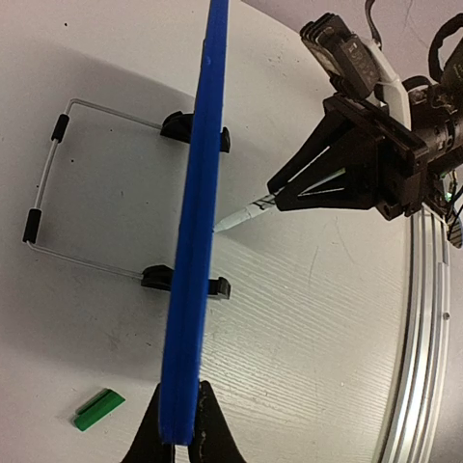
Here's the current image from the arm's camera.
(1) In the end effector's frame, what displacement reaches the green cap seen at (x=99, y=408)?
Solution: left: 6.5 cm, down: 12.7 cm, forward: 7.1 cm
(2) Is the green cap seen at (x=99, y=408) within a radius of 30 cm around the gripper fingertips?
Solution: yes
